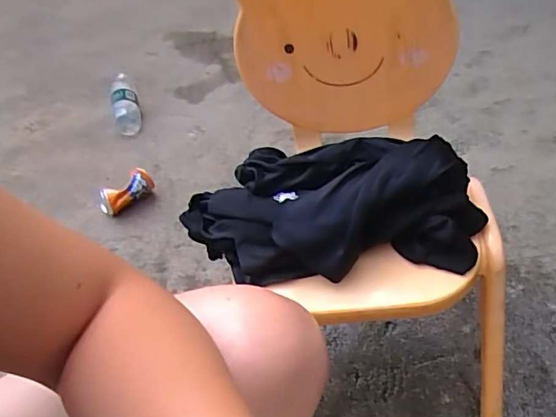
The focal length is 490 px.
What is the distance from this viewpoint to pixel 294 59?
634 mm

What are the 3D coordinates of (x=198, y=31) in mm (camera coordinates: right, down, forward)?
(-211, -489, 1494)

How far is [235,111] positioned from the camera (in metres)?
1.271

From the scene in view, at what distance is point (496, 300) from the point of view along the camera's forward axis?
0.574 meters

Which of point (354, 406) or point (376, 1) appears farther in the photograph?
point (354, 406)

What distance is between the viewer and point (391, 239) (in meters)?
0.546

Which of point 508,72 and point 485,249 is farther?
point 508,72

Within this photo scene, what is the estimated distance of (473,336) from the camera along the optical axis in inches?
30.40

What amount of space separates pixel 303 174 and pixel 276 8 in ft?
0.616

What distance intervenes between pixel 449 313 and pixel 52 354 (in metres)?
0.672

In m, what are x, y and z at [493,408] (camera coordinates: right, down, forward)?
(0.297, 0.276, 0.621)

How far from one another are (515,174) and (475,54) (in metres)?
0.432

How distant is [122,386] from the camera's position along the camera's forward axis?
0.268 m

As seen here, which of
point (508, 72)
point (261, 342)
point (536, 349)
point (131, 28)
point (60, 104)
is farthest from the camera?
point (131, 28)

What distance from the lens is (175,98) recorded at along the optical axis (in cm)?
131.7

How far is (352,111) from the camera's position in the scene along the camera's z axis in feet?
2.193

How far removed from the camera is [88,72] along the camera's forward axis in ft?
4.559

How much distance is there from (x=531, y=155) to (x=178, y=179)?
29.77 inches

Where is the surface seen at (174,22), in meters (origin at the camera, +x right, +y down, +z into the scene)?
(-0.292, -0.540, 1.583)

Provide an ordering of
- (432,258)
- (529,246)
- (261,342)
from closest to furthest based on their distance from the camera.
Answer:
(261,342), (432,258), (529,246)

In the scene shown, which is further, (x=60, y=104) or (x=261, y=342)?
(x=60, y=104)

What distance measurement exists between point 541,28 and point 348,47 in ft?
2.911

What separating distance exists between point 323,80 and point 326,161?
124mm
